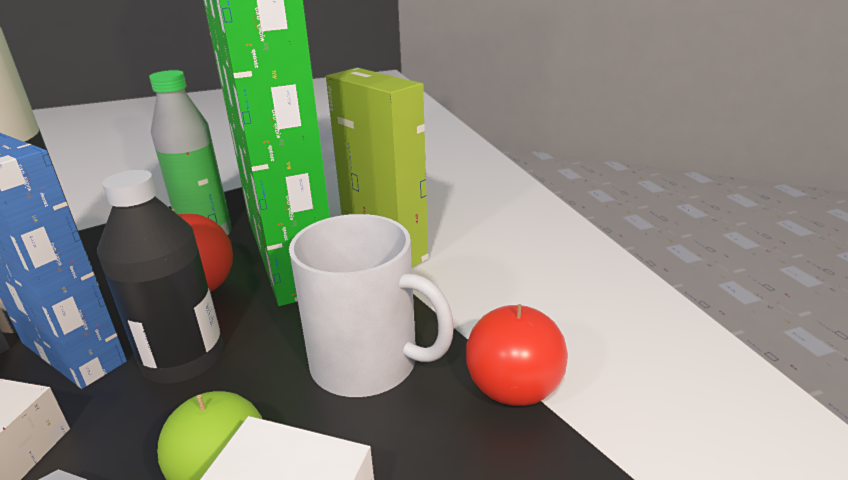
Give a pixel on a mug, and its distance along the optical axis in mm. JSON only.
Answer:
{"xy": [362, 305], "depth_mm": 370}

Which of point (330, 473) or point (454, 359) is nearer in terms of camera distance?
point (330, 473)

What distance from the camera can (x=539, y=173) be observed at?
285.7 centimetres

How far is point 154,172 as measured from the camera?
786 mm

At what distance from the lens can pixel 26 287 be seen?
1.285 feet

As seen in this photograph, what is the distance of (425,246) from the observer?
557 millimetres

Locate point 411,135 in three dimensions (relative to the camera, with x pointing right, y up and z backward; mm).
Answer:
(-11, 90, -492)

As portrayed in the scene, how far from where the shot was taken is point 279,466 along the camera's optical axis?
0.926 feet

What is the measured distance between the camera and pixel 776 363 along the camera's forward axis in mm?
1646

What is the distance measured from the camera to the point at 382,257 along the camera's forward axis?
439 millimetres

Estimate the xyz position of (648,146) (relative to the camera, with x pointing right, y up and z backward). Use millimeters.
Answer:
(1117, 465, -2850)

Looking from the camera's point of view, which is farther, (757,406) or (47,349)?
(47,349)

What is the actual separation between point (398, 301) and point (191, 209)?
30.5 centimetres

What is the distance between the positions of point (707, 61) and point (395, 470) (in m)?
2.730

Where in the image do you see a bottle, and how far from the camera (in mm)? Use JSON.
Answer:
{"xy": [186, 151], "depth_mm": 556}

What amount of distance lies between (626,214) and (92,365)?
232.5cm

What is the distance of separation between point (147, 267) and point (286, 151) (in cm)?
13.3

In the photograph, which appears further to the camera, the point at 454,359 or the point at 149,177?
the point at 454,359

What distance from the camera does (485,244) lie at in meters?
0.593
